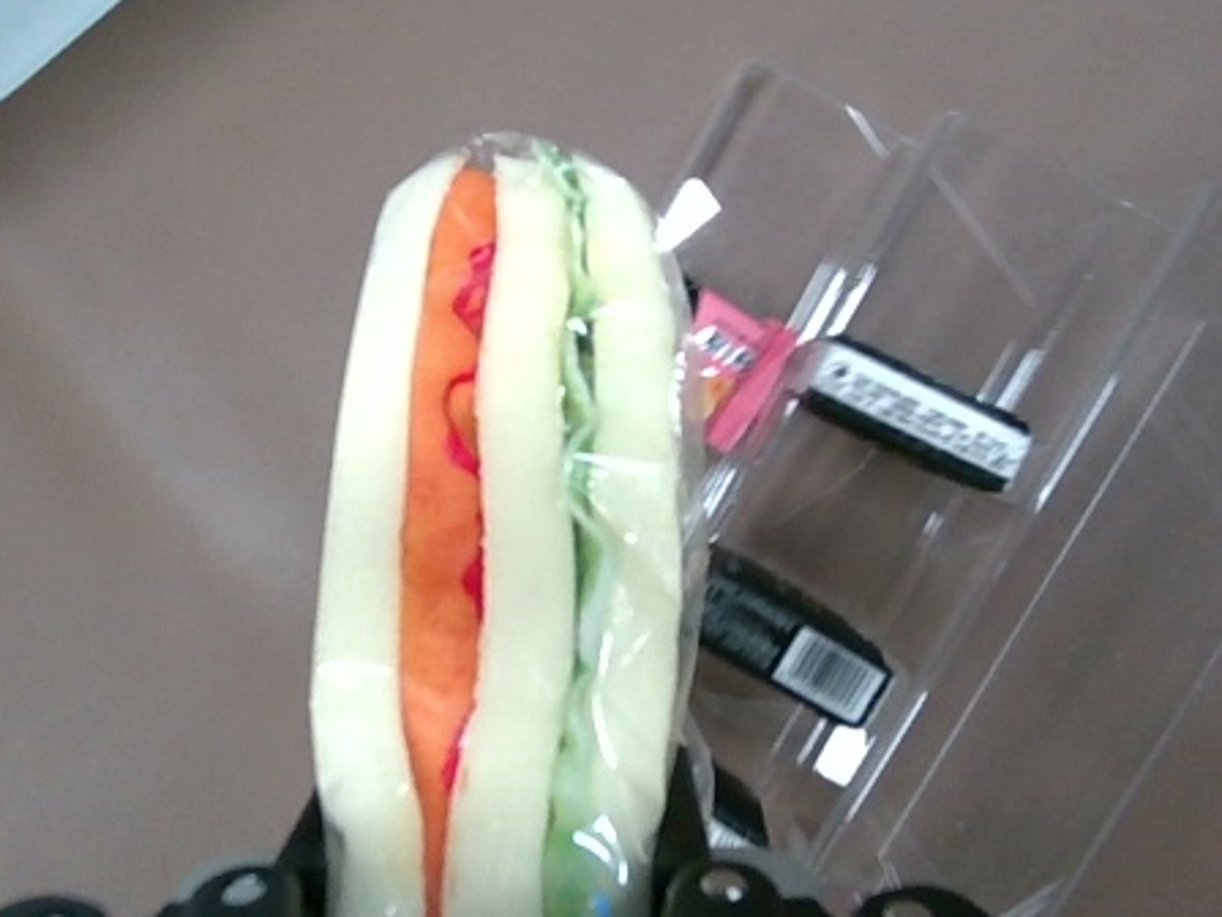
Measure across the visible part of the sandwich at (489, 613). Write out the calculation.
Actual size ≈ 4.9 cm
Edges: (320, 602), (684, 627)
Size in pixels = sqrt((684 - 320)^2 + (627 - 602)^2) = 365 px
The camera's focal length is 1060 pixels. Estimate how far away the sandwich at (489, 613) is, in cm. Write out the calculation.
Distance from the camera = focal length * actual size / size in pixels = 1060 * 4.9 / 365 = 14.2 cm
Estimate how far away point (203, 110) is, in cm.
52.3
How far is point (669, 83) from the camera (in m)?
0.494
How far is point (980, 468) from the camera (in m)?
0.345
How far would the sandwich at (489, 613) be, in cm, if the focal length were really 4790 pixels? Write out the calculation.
Distance from the camera = focal length * actual size / size in pixels = 4790 * 4.9 / 365 = 64.3 cm
